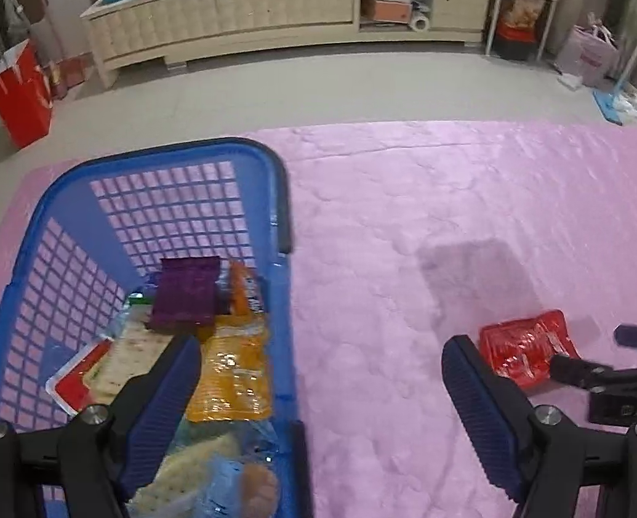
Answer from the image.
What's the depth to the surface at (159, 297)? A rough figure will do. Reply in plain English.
It's about 272 millimeters away.
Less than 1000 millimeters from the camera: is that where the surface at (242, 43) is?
No.
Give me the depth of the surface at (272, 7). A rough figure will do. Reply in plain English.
The depth is 1184 millimeters.
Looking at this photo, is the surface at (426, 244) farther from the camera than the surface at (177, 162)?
Yes.
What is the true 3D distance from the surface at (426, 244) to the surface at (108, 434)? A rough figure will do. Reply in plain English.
302 millimeters
